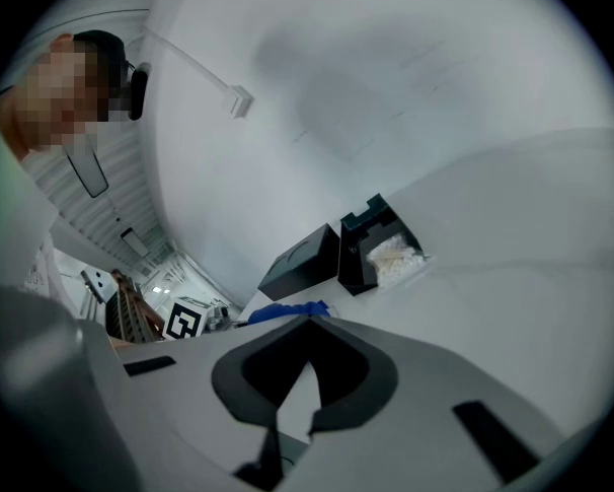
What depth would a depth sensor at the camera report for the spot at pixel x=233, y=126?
47.5cm
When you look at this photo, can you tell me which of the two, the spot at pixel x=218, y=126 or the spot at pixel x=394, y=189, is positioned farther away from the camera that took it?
The spot at pixel x=218, y=126
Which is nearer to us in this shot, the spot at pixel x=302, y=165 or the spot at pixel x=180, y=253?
The spot at pixel x=302, y=165
